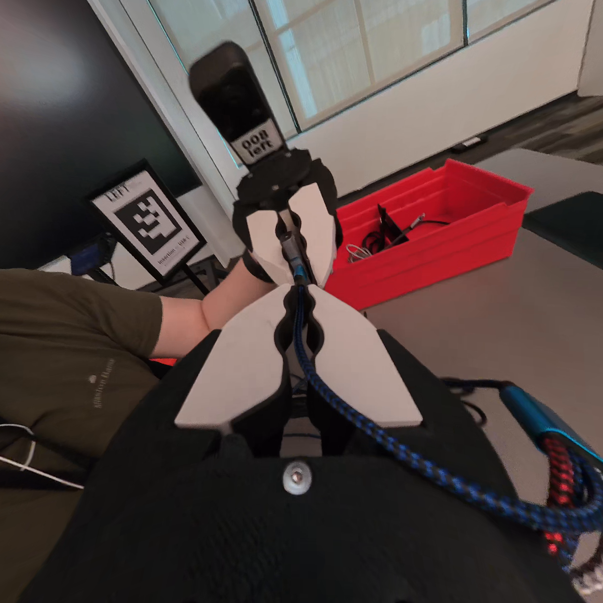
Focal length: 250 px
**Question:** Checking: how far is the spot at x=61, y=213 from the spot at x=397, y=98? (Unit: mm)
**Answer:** 2732 millimeters.

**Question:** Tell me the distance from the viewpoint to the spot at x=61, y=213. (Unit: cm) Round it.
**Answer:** 135 centimeters.

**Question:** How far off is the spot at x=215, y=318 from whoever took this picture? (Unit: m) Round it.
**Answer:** 0.45 meters.

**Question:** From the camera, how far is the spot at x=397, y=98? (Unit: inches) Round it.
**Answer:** 91 inches.

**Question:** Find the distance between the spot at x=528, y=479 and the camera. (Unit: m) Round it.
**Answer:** 0.21 meters.

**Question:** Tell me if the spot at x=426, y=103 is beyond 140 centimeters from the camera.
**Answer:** Yes.

